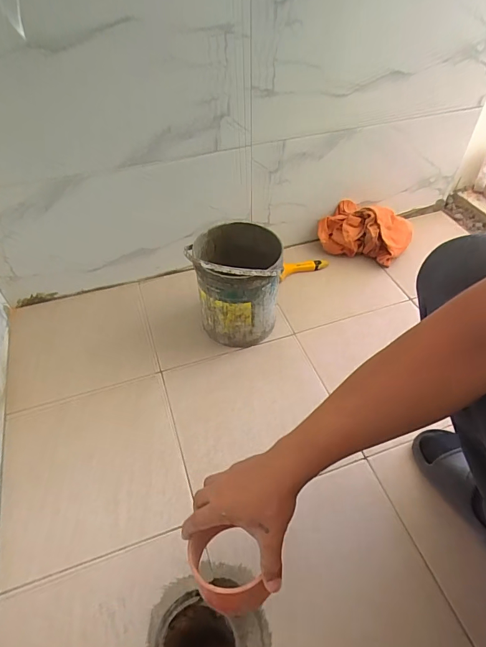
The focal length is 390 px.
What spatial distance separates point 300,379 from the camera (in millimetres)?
784

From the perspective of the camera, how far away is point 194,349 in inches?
34.33

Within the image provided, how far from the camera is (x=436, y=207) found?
45.74 inches

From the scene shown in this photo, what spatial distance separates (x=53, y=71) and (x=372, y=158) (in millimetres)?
698

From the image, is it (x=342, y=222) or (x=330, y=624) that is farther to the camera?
(x=342, y=222)

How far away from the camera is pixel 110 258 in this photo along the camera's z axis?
2.972 ft

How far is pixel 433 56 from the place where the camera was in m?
0.798

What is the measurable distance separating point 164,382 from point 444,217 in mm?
911

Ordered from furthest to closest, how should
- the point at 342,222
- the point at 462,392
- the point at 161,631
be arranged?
the point at 342,222
the point at 161,631
the point at 462,392

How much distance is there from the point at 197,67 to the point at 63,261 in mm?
487

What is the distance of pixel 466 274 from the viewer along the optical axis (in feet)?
1.453

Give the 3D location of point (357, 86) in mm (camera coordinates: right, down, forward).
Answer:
(242, -502, 820)

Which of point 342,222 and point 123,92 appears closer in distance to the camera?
point 123,92

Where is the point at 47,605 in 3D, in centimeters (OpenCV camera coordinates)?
(-28.0, 40.2, 55.2)

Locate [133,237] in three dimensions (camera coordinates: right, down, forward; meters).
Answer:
(-0.250, -0.197, 0.886)

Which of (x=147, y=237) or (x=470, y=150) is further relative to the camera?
(x=470, y=150)

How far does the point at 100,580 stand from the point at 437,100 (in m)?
1.148

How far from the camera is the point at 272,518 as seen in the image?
0.416 meters

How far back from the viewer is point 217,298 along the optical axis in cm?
74.2

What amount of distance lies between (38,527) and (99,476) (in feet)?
0.350

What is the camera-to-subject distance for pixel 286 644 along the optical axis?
1.712 ft

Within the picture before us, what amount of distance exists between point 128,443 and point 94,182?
498mm

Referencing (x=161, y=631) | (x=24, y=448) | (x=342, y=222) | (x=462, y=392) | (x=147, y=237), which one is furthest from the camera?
(x=342, y=222)
